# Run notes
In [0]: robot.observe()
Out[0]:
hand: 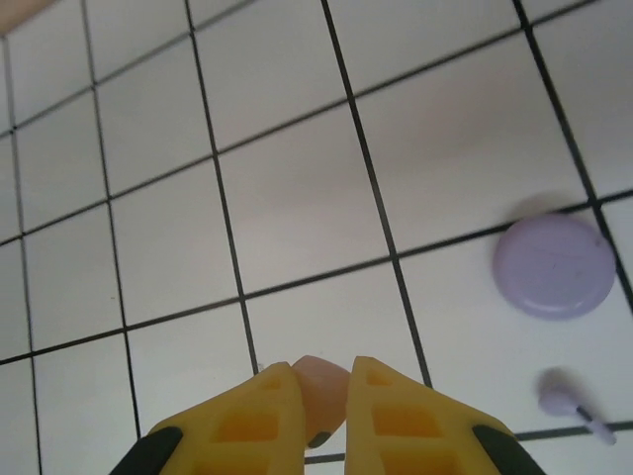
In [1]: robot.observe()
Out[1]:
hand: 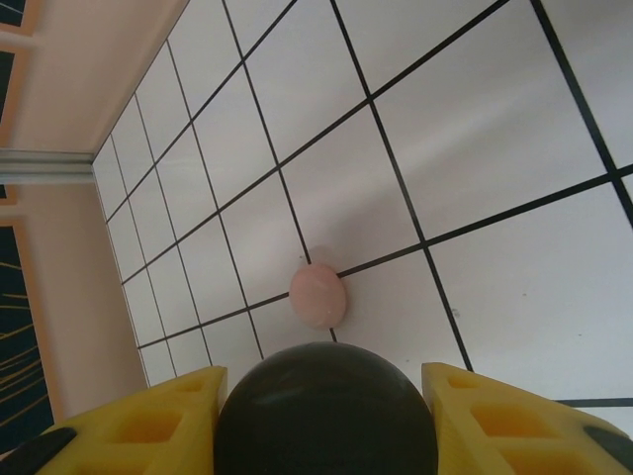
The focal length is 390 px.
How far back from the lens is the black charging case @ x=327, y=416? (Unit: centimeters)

~7.6 cm

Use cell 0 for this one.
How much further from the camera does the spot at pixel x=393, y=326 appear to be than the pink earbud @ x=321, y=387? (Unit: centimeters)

~13.1 cm

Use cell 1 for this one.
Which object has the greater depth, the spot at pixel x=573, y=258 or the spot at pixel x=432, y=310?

The spot at pixel x=432, y=310

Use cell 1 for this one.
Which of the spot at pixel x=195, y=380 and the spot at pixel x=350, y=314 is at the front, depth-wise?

The spot at pixel x=195, y=380

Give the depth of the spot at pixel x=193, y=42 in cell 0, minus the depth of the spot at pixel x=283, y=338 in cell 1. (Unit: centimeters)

-5.7 cm

